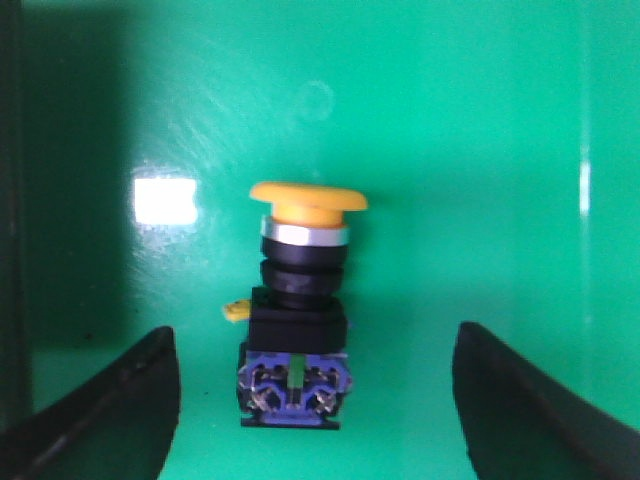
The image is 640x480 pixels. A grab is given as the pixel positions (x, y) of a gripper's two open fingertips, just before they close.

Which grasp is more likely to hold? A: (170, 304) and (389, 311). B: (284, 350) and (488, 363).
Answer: A

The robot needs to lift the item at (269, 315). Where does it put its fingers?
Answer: [[195, 291], [369, 302]]

